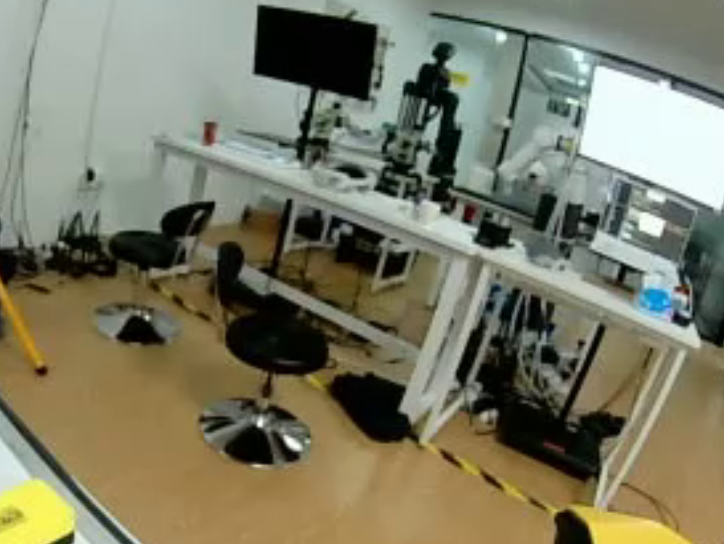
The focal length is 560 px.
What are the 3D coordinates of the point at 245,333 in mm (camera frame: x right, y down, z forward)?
(-347, 184, 1645)

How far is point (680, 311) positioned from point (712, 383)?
265.5 cm

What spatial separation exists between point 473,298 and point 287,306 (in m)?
1.18

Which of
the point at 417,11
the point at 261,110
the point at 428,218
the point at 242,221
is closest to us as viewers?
the point at 428,218

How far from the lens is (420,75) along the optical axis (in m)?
3.81

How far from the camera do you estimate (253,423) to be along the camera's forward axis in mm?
1755

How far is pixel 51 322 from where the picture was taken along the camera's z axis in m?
2.04

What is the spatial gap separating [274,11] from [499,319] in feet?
6.37

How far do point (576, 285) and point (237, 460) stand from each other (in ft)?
3.96

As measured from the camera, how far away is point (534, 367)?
269.3cm

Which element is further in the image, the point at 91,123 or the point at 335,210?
the point at 91,123

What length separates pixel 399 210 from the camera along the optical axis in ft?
6.69

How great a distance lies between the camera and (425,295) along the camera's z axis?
368.9 centimetres

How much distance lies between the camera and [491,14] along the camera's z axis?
543.2 cm

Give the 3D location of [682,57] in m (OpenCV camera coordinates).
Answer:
(3.255, -2.022, 4.548)

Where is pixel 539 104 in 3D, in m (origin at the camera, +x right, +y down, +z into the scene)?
(1.907, -1.697, 5.463)

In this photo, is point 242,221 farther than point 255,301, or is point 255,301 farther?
point 242,221

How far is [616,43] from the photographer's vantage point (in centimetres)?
491.1

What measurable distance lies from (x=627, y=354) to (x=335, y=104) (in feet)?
8.90

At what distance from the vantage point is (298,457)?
5.598ft

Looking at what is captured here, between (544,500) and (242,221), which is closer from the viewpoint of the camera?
(544,500)

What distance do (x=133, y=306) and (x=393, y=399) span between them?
48.11 inches

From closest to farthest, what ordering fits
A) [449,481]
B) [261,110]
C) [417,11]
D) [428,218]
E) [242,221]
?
[449,481], [428,218], [261,110], [242,221], [417,11]
